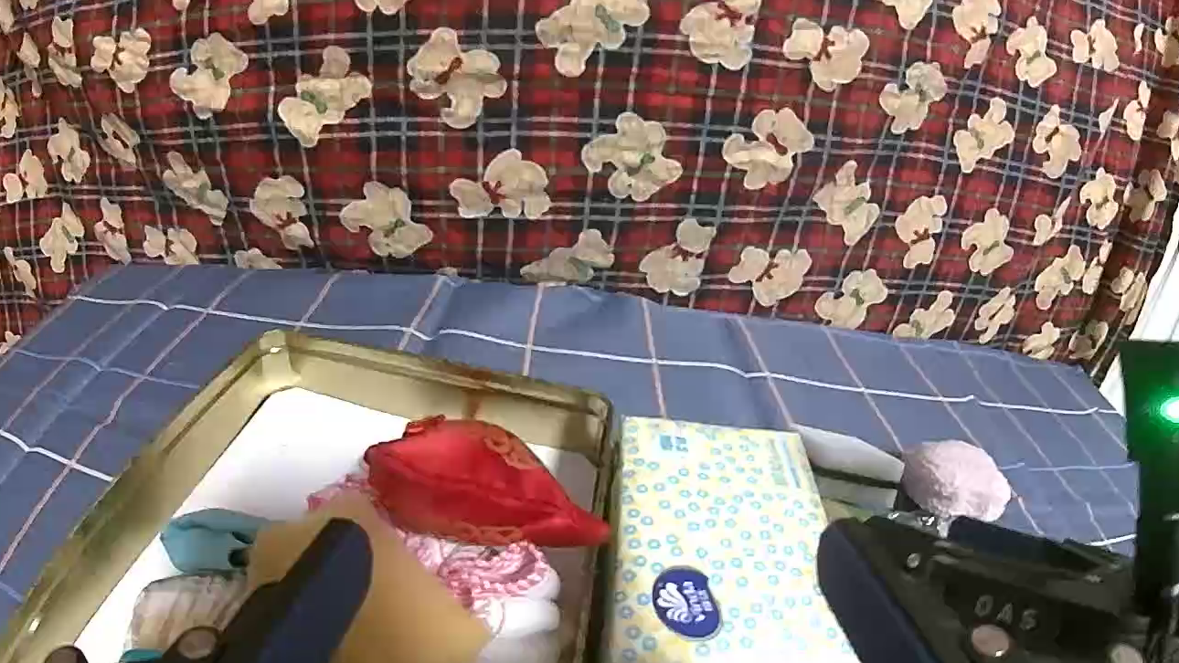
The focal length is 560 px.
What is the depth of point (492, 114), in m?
0.373
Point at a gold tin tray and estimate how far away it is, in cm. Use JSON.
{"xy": [142, 465], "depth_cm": 18.1}
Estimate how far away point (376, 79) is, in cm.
34.5
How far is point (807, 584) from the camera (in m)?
0.182
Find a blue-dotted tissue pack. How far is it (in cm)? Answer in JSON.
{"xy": [717, 564], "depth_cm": 18.7}
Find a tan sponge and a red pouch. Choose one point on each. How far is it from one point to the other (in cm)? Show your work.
Tan sponge: at (387, 647), depth ≈ 12.7 cm
Red pouch: at (472, 483), depth ≈ 16.5 cm
Gap in the image plane ≈ 4.2 cm
Depth gap = 16.5 - 12.7 = 3.8 cm
Distance = √(gap in the image plane² + depth gap²) = √(4.2² + 3.8²) = 5.7 cm
